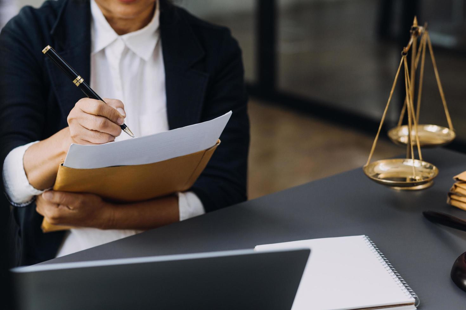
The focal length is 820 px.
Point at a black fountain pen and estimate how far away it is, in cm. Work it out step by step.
Location: (76, 79)
Edge pixels: (45, 47), (133, 137)
Span in pixels = √((133 − 45)² + (137 − 47)²) = 126 px
True span ≈ 14.9 cm
Distance from the camera = focal length × true span / span in pixels = 820 × 14.9 / 126 = 97.0 cm
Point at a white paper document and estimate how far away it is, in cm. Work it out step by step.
Location: (148, 146)
Edge pixels: (63, 164), (223, 130)
Span in pixels = √((223 − 63)² + (164 − 130)²) = 164 px
True span ≈ 18.1 cm
Distance from the camera = focal length × true span / span in pixels = 820 × 18.1 / 164 = 90.5 cm
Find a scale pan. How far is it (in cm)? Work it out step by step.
Location: (400, 172)
Edge pixels: (362, 169), (437, 173)
Span in pixels = √((437 − 362)² + (173 − 169)²) = 75 px
True span ≈ 9.4 cm
Distance from the camera = focal length × true span / span in pixels = 820 × 9.4 / 75 = 102.8 cm
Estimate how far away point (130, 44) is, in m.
1.147
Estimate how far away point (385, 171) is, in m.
1.031
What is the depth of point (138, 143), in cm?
88.1
